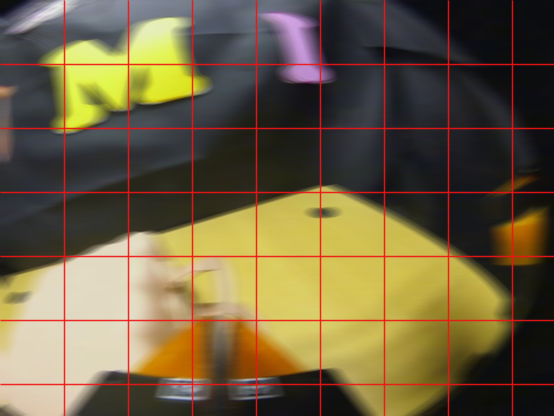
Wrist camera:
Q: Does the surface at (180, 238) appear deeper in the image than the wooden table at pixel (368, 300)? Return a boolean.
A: true
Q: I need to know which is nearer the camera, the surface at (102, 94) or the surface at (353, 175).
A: Going with the surface at (102, 94).
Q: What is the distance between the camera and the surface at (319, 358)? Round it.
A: The depth is 21 cm.
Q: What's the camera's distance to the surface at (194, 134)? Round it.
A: Approximately 43 cm.
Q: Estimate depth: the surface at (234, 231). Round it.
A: It's roughly 49 cm from the lens.
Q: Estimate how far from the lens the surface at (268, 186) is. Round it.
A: Approximately 59 cm.
